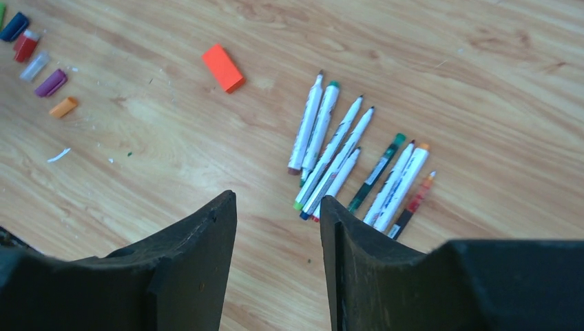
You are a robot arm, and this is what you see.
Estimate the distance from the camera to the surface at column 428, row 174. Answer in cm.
28.6 cm
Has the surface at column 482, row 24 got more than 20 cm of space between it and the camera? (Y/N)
Y
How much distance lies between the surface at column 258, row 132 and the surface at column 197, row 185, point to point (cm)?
8.8 cm
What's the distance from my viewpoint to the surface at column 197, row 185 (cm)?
32.3 cm
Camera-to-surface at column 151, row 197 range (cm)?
33.0 cm
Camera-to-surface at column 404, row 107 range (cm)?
29.4 cm
